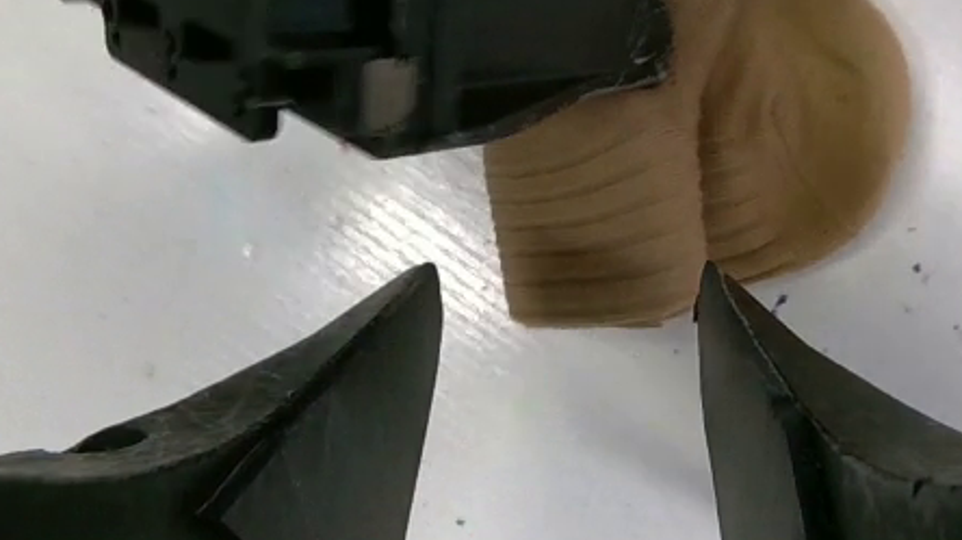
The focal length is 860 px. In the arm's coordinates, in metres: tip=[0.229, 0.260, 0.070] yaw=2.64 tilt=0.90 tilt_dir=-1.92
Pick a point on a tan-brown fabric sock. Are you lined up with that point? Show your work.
Tan-brown fabric sock: pixel (594, 189)
Going straight down, the gripper lands at: (604, 273)
Gap right in the picture ≈ -0.002 m
Gap up in the picture ≈ 0.017 m
Picture right, in the arm's axes = (cos(yaw), sin(yaw)) = (cos(2.64), sin(2.64)) = (-0.877, 0.481)
Picture up, in the arm's axes = (-sin(yaw), cos(yaw)) = (-0.481, -0.877)
Move = gap right · picture right + gap up · picture up = -0.002 · (-0.877, 0.481) + 0.017 · (-0.481, -0.877) = (-0.006, -0.016) m
Goal = tip + move = (0.229, 0.260) + (-0.006, -0.016) = (0.223, 0.244) m
Length of the move = √((-0.006)² + (-0.016)²) = 0.017 m
Lined up (within 0.02 m)? 0.017 < 0.02, so yes
